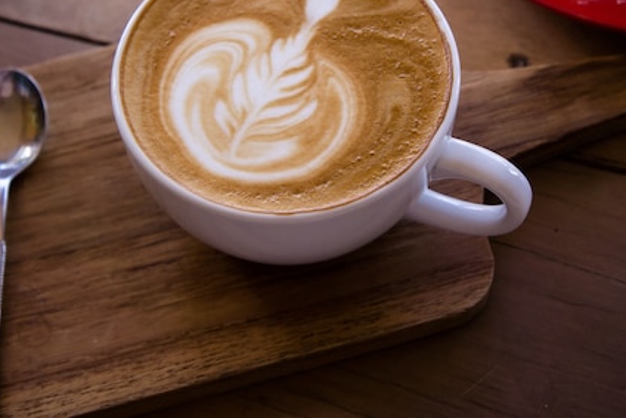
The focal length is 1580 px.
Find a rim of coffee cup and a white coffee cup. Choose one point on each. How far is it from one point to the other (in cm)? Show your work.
Rim of coffee cup: at (309, 213), depth: about 45.7 cm
White coffee cup: at (347, 214), depth: about 45.9 cm
Offset in the image plane: about 1.1 cm
Depth offset = 45.9 - 45.7 = 0.2 cm
Straight-line distance = sqrt(offset in the image plane^2 + depth offset^2) = sqrt(1.1^2 + 0.2^2) = 1.1 cm
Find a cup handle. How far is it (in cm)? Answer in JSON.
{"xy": [483, 176], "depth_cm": 46.9}
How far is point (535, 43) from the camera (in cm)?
57.0
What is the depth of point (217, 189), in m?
0.471
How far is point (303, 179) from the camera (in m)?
0.472
